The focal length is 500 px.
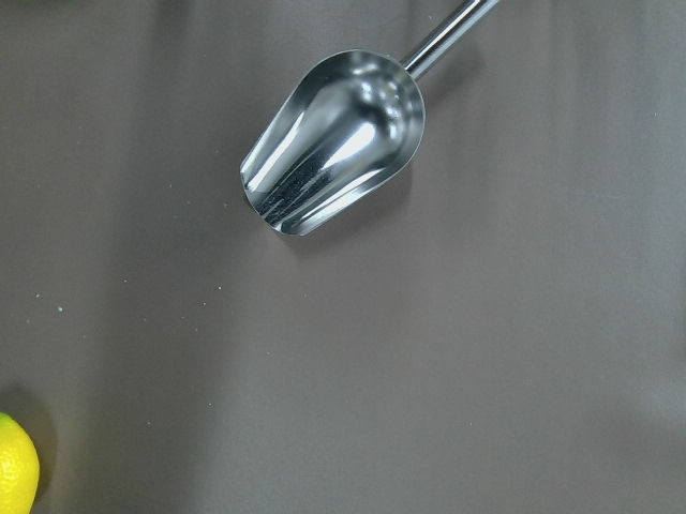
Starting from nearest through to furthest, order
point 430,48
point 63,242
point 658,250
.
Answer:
point 430,48, point 63,242, point 658,250

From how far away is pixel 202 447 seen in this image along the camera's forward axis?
36.6cm

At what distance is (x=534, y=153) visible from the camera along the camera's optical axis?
0.396m

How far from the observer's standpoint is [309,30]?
1.291ft

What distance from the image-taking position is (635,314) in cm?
39.2

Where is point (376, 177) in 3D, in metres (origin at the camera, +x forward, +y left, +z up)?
(0.357, -0.023, 0.056)

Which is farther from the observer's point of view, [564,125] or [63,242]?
[564,125]

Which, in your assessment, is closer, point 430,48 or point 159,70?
point 430,48

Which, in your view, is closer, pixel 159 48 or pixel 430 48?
pixel 430 48

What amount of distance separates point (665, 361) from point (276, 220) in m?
0.324

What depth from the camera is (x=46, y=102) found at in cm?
37.7

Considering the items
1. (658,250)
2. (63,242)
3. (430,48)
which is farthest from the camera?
(658,250)

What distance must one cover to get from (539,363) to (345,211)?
0.191 metres

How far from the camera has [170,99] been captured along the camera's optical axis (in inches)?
15.08

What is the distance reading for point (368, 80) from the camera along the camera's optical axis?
358mm

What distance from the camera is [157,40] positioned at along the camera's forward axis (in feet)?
1.266

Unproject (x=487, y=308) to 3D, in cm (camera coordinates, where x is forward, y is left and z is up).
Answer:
(38.5, -11.1, -4.2)

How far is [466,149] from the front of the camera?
1.290 ft

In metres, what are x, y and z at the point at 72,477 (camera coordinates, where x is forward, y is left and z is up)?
(0.360, 0.198, -0.162)

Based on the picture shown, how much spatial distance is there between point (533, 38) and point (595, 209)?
148mm

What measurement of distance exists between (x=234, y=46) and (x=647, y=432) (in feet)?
1.453

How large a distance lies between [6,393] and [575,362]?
0.428 metres

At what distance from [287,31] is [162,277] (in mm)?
216
